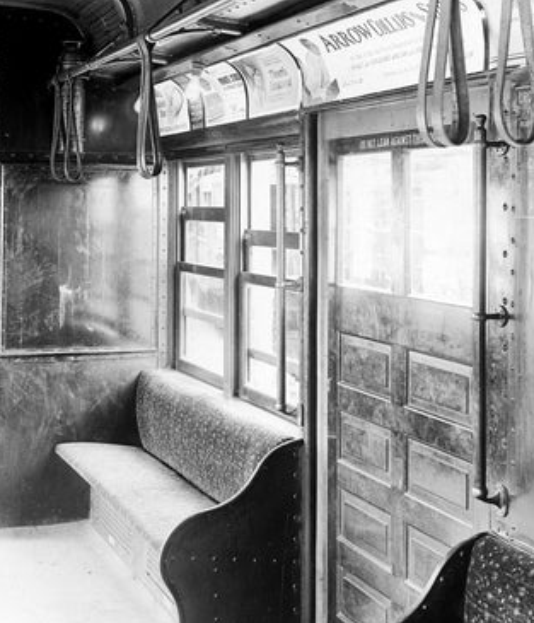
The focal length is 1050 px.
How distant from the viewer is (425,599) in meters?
3.21

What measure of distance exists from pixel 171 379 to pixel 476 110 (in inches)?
128

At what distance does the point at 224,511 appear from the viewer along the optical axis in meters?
4.43

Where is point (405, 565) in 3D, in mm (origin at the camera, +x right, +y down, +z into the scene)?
(512, 946, 3975)

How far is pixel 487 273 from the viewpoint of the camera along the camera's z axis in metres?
3.39

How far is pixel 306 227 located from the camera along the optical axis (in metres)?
4.52

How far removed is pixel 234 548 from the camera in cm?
448

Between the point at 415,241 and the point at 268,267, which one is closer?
the point at 415,241

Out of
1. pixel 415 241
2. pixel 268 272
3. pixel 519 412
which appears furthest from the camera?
pixel 268 272

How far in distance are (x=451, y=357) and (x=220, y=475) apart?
174 centimetres

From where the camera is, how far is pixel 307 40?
4440 millimetres

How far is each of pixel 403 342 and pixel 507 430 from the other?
2.24 ft

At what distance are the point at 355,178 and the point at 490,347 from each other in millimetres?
1172

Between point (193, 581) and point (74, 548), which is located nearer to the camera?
point (193, 581)

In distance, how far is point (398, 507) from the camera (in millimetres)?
4000

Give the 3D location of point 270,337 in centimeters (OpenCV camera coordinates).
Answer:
(2, 13, 543)

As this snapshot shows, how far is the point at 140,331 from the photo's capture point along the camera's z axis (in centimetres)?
658

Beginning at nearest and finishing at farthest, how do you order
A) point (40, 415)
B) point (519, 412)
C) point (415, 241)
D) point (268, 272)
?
point (519, 412)
point (415, 241)
point (268, 272)
point (40, 415)

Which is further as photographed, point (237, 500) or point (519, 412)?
point (237, 500)

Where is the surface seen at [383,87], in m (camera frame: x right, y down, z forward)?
(0.44, -0.85, 4.00)

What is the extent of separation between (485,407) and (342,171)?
139cm

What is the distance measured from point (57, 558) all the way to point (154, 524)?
4.59 feet

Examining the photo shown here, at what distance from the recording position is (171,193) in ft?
21.6
